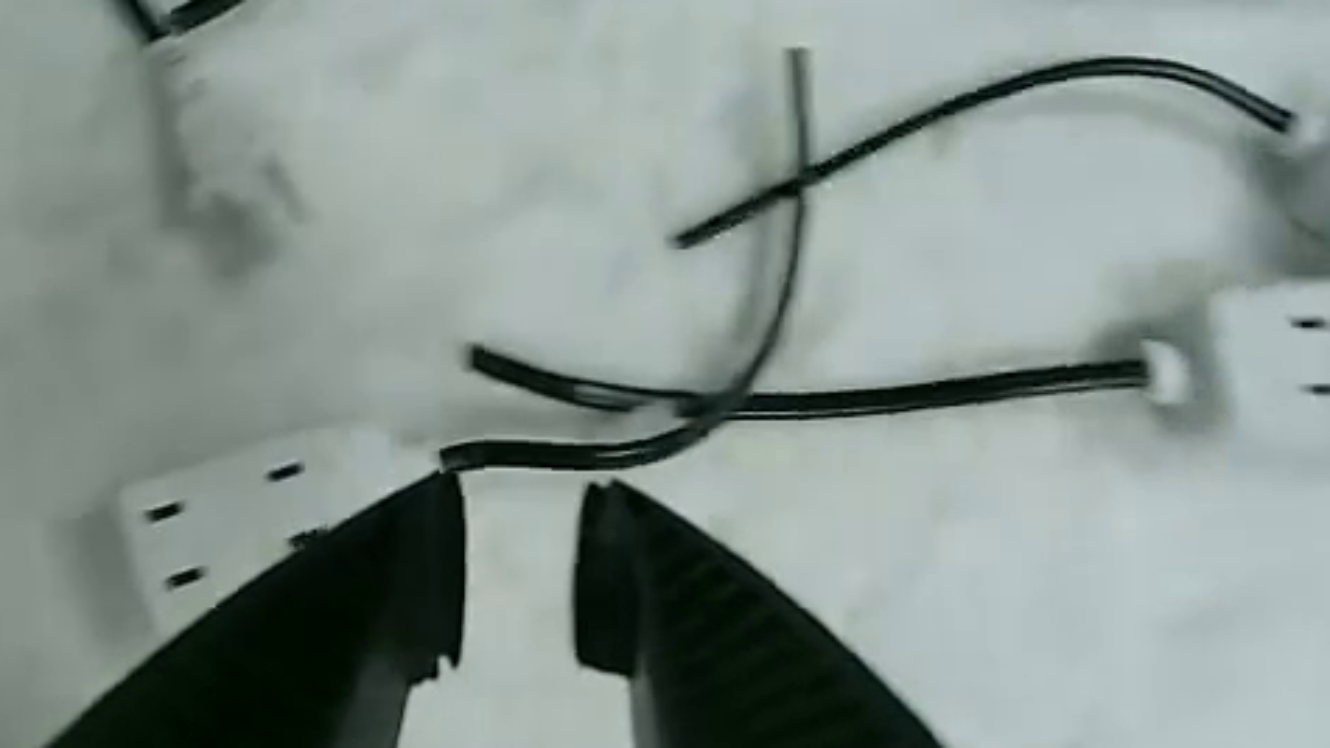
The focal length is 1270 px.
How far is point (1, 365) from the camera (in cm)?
24.6
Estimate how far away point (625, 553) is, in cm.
12.5
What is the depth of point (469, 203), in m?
0.251
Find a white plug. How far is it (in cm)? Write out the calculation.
Position in the image: (1303, 368)
Edge pixels: (1285, 284), (1285, 452)
Apparent size = 452 − 284 = 168 px
Actual size ≈ 2.9 cm
Depth = focal length × actual size ÷ apparent size = 1270 × 2.9 ÷ 168 = 21.9 cm
